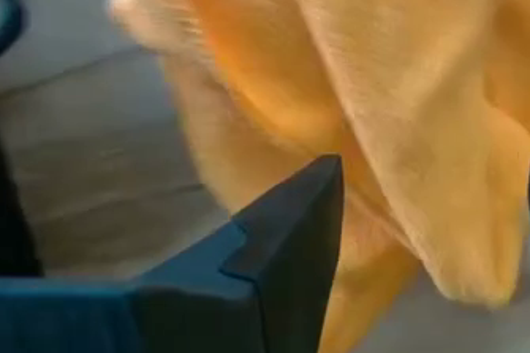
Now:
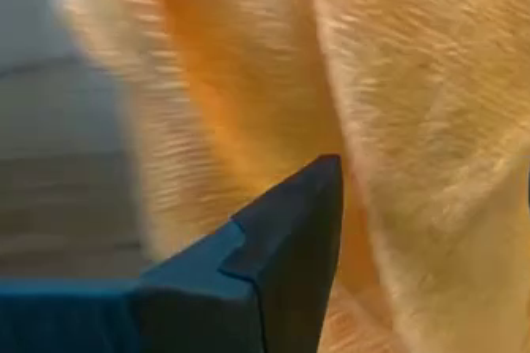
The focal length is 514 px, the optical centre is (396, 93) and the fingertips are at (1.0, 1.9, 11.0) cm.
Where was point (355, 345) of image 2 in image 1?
[364, 232]
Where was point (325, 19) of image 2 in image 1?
out of view
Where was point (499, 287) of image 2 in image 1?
[461, 167]
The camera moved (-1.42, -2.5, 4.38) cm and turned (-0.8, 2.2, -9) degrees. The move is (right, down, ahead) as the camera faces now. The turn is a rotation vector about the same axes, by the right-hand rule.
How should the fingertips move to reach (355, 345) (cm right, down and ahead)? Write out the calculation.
Match in image 1: (364, 232)
Lens distortion: small
With the camera's turn undone = (364, 232) rotated by (0.8, -2.2, 9) degrees = (324, 217)
Parallax in y = 217 - 345 = -128 px
Pixels from centre = 217 - 93 = 124 px
Depth = (focal length * move down - pixels from centre * move ahead) / parallax = (514 * (-2.5) - 124 * 4.38) / (-128) = (-1285 - 543.12) / (-128) = -1828.12 / (-128) = 14.3 cm
Right of the camera = (x - centre x) * depth / focal length = (355 - 396) * 14.3 / 514 = -1.1 cm
Down from the camera = (y - centre y) * depth / focal length = (345 - 93) * 14.3 / 514 = 7.0 cm
Offset = (right, down, depth) - fingertips = (-1.1, 7.0, 14.3) - (1.0, 1.9, 11.0) = (-2.1, 5.1, 3.3) cm
Would the fingertips close on that exact spot? no
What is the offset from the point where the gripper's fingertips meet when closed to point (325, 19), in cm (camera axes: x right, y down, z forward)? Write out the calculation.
Match in image 1: out of view, so can't triangulate
Depth by eye ~ 10.4 cm
Right of the camera = (x - centre x) * depth / focal length = (325 - 396) * 10.4 / 514 = -1.4 cm
Down from the camera = (y - centre y) * depth / focal length = (19 - 93) * 10.4 / 514 = -1.5 cm
Offset = (right, down, depth) - fingertips = (-1.4, -1.5, 10.4) - (1.0, 1.9, 11.0) = (-2.4, -3.4, -0.6) cm
Would the fingertips close on that exact spot? no
